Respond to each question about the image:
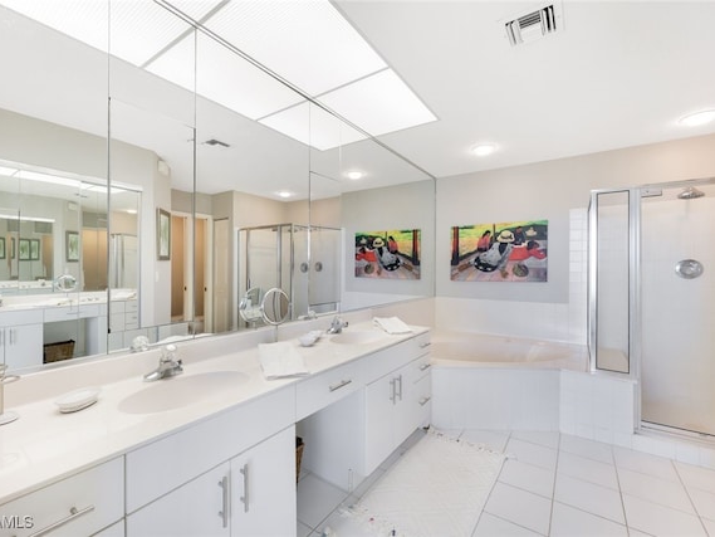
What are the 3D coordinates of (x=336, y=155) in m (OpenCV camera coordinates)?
(-0.18, -0.91, 2.47)

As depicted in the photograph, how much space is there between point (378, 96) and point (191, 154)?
1230 millimetres

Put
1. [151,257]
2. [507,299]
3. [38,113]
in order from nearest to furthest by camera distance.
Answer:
[38,113]
[151,257]
[507,299]

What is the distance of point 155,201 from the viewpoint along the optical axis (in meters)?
1.38

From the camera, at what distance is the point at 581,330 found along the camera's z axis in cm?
302

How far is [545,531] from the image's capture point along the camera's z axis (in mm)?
1545

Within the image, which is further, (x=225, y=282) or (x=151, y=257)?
(x=225, y=282)

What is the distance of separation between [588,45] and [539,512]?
7.83 feet

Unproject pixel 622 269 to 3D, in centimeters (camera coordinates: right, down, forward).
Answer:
(228, 1, 274)

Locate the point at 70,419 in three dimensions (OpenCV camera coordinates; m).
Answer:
(-0.85, 0.45, 0.89)

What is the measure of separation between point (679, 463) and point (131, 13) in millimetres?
3939

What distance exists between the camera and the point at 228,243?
1.67 m

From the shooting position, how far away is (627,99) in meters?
2.04

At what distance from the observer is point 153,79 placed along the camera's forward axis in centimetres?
140

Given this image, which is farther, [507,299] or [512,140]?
[507,299]

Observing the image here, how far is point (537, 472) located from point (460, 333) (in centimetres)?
160

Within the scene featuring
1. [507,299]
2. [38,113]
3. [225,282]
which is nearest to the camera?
[38,113]

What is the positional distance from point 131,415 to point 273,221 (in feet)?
4.31

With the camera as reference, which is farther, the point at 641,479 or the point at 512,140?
the point at 512,140

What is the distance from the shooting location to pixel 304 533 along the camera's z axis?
149 cm

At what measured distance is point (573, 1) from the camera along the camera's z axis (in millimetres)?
1306

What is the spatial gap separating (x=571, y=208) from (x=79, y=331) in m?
3.72

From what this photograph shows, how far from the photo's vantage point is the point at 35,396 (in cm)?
99
